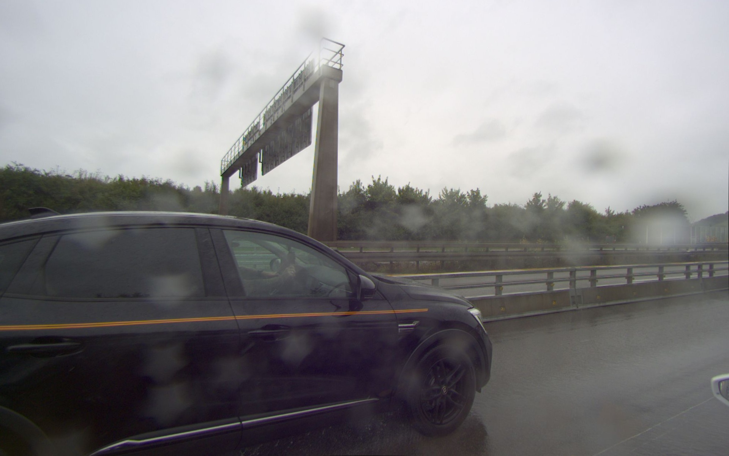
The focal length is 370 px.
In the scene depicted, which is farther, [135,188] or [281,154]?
[135,188]

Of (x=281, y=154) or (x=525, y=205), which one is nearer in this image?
(x=281, y=154)

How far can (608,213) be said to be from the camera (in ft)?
243

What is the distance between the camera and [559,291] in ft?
25.0

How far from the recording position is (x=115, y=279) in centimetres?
265

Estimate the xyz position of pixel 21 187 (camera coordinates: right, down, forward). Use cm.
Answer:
(-2686, -320, 2900)

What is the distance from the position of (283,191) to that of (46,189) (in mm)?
21985

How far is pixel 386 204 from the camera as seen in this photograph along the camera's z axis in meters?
44.7

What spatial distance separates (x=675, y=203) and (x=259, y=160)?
87.0 meters

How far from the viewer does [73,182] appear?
104 feet

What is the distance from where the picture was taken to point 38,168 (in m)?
31.9

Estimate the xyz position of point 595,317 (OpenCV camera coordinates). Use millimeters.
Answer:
(4964, 1807, 8119)

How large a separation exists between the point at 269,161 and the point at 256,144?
172 cm

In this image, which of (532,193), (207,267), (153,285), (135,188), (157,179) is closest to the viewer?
(207,267)

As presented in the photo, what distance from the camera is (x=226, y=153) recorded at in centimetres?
3169

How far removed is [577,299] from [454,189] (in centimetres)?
4377

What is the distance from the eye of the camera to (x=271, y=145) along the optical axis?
22.9 meters

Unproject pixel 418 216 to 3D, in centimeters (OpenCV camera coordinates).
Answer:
(635, -174, 4614)

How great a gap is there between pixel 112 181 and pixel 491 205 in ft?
165

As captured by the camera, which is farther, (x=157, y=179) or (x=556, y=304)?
(x=157, y=179)

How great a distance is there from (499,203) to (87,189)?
5254 cm

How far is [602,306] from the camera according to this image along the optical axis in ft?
27.5

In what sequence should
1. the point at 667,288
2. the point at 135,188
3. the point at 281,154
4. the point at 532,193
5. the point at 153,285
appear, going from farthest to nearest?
the point at 532,193 > the point at 135,188 > the point at 281,154 > the point at 667,288 > the point at 153,285
